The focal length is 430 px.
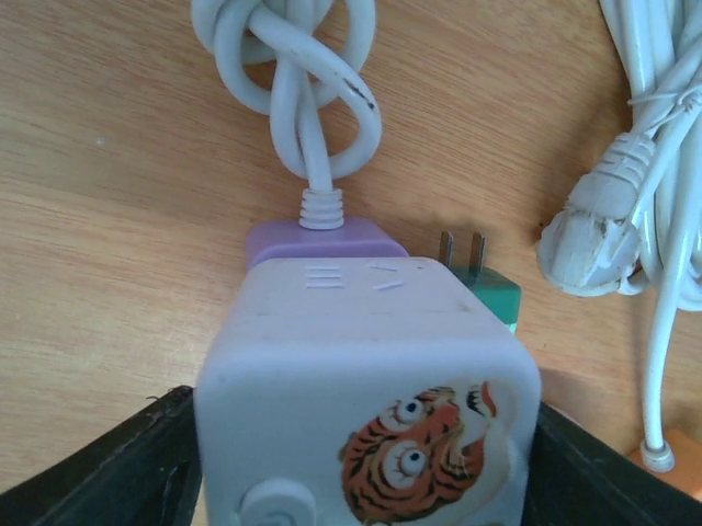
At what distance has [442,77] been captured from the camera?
14.6 centimetres

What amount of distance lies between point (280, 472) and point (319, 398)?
1.4cm

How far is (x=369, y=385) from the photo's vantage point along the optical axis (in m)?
0.066

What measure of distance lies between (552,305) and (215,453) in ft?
0.529

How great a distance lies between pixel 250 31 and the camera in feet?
0.394

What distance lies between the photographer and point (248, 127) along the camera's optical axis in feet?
0.445

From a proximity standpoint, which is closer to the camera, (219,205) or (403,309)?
(403,309)

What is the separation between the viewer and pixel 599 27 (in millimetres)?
154

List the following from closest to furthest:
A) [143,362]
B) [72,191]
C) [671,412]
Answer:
[72,191] < [143,362] < [671,412]

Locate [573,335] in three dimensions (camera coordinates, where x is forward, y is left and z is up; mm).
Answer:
(193, -102, -34)

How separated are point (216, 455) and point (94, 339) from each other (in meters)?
0.099

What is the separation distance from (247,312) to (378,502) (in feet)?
0.131

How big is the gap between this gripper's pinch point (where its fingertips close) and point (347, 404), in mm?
31

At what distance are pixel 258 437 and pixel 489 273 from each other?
4.50 inches

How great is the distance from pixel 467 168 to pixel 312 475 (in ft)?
0.403

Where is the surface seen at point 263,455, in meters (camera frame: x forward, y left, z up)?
(0.067, 0.013, -0.031)

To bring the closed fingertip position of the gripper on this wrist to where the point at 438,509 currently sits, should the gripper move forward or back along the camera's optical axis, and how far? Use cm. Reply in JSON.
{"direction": "back", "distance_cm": 2.3}

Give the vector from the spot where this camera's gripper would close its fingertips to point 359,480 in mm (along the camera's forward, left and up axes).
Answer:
(-26, -1, -2)

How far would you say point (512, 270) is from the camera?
0.573ft

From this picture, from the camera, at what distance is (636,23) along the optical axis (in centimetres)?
14.0

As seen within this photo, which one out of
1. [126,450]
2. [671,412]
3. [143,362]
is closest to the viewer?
[126,450]

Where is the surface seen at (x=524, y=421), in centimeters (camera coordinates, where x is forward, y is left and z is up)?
(7.1, -3.0, -2.7)

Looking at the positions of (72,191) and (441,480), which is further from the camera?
(72,191)

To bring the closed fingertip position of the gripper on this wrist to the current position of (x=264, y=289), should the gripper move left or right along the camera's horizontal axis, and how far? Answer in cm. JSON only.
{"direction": "left", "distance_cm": 1.8}

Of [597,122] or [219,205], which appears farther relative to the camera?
[597,122]

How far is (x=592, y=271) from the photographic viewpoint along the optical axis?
0.484ft

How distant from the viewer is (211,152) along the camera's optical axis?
0.135 meters
